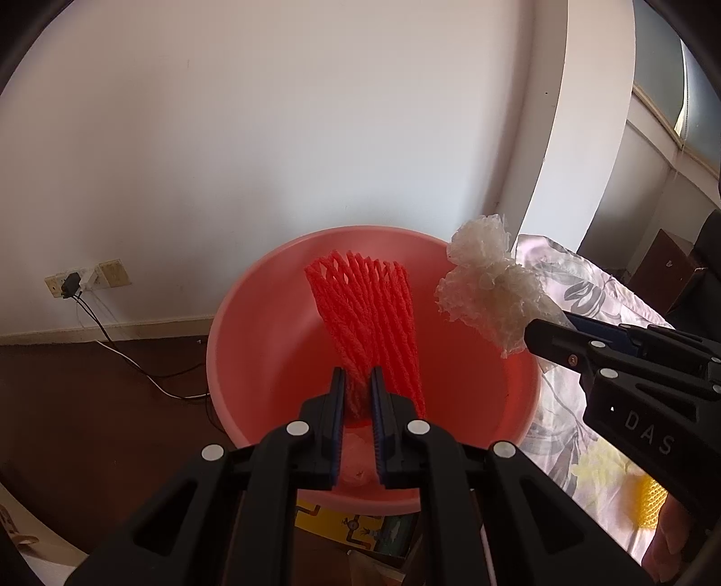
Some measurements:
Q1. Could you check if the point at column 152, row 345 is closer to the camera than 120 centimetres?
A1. Yes.

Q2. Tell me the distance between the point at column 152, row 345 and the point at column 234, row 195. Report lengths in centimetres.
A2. 60.1 centimetres.

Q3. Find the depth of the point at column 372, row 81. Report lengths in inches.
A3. 14.8 inches.

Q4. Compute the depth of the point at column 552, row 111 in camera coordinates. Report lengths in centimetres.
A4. 32.9 centimetres.

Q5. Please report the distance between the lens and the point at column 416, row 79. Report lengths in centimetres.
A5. 37.6 centimetres.

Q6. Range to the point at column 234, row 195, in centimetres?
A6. 50.0 centimetres.

